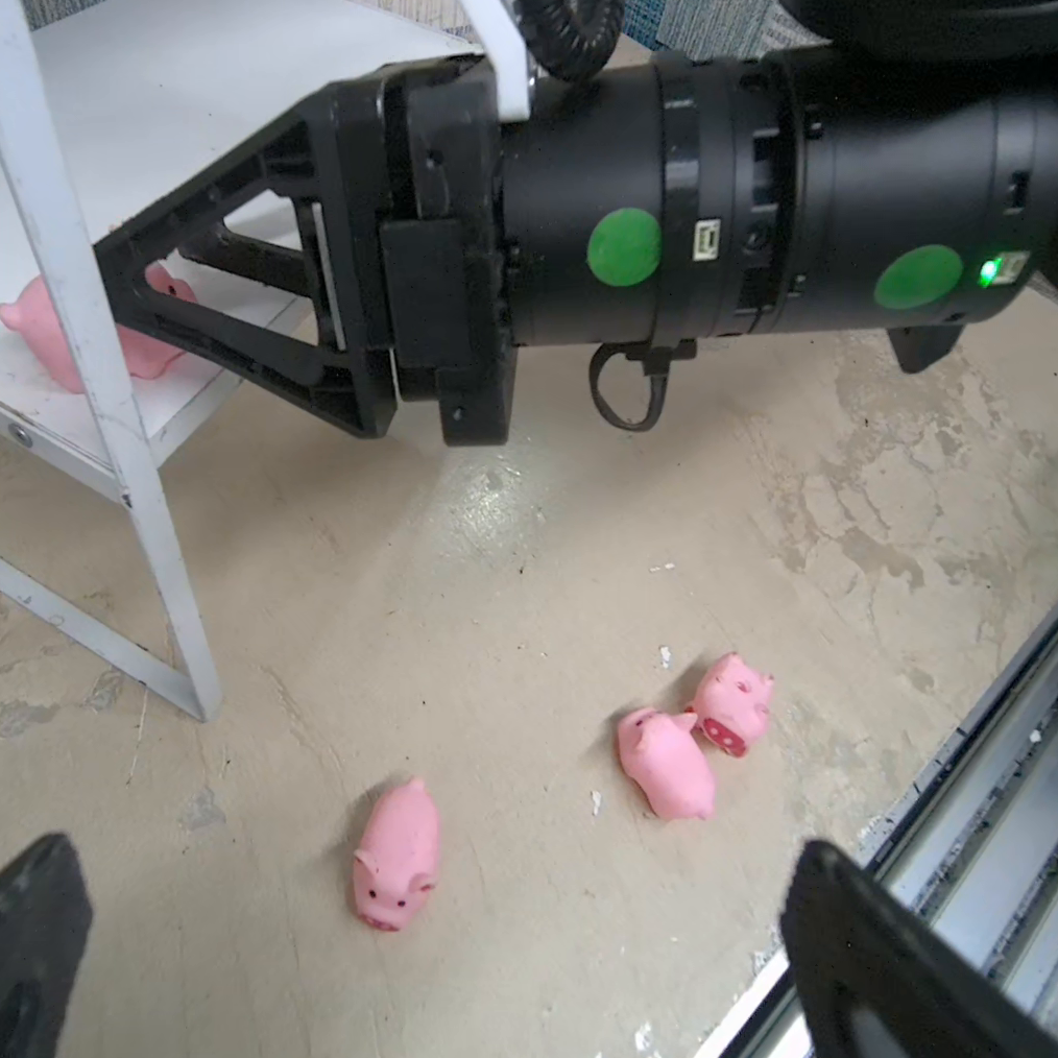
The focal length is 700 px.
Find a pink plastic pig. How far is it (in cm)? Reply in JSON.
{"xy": [395, 864], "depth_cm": 26.3}
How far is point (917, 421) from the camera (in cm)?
47.9
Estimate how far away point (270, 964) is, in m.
0.263
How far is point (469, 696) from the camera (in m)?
0.331
